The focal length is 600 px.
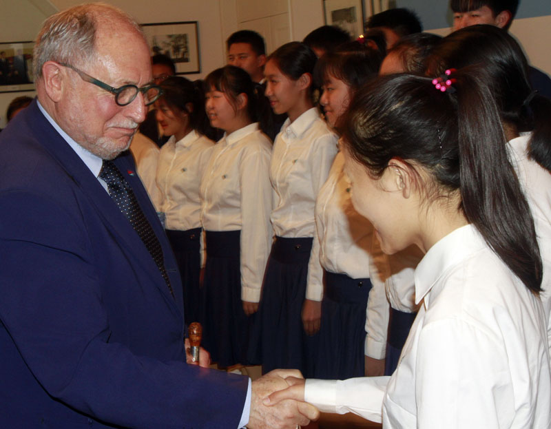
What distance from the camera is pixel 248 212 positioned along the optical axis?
132 inches

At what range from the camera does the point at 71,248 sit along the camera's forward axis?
1.32 m

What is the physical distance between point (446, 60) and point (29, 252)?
134 centimetres

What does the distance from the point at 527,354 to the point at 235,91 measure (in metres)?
2.81

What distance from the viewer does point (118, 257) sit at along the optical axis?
1.46 metres

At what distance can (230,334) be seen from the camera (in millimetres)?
3633

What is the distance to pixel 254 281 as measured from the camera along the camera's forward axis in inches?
132

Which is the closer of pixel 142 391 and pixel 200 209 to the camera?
pixel 142 391

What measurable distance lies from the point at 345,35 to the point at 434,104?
116 inches

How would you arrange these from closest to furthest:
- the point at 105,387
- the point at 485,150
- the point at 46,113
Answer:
the point at 485,150 < the point at 105,387 < the point at 46,113

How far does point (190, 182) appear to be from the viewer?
155 inches

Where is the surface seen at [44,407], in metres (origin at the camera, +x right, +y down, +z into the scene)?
(-0.54, 0.45, 1.38)

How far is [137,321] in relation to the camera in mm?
1512

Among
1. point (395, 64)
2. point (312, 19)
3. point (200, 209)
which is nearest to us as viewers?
point (395, 64)

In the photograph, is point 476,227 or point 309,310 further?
point 309,310

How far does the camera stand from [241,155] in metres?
3.50

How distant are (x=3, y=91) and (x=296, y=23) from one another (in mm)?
2963

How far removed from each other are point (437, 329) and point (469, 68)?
569 mm

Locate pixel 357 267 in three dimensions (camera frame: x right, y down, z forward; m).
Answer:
(0.35, 0.22, 2.53)

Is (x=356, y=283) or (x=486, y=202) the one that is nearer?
(x=486, y=202)

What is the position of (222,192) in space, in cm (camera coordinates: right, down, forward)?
(-31, -13, 351)

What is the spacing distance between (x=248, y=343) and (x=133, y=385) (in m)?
2.11

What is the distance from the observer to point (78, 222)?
4.50 feet
